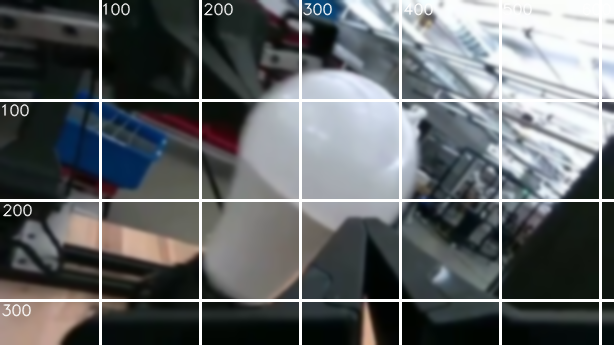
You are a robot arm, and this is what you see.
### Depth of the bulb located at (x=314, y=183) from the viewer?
Depth: 11.9 centimetres.

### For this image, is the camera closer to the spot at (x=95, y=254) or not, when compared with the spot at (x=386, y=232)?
no

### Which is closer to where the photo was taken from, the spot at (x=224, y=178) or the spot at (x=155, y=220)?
Should be the spot at (x=155, y=220).

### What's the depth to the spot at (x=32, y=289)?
It's roughly 50.6 centimetres from the lens.

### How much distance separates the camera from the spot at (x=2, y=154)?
The spot at (x=2, y=154) sits about 45.6 centimetres away.

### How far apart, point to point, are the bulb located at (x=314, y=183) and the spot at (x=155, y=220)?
The distance is about 248.8 centimetres.

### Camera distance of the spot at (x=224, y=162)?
388.6 centimetres from the camera.

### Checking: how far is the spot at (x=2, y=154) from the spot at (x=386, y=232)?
Just about 52.4 centimetres.

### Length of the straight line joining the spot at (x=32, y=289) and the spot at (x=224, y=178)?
311.4 centimetres

